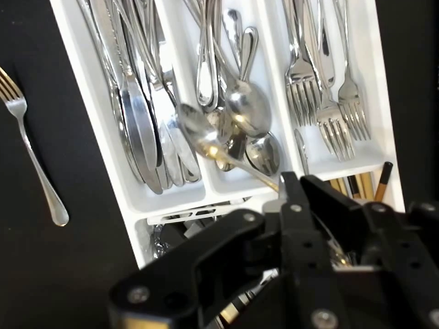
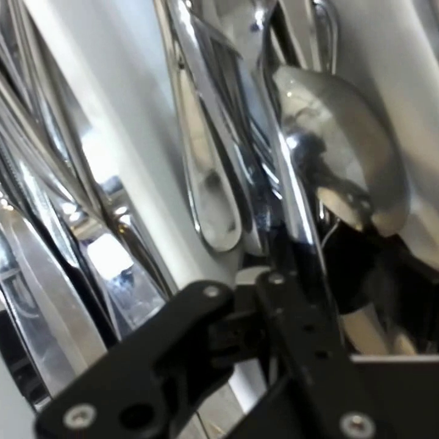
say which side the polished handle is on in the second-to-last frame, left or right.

left

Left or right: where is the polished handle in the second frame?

right

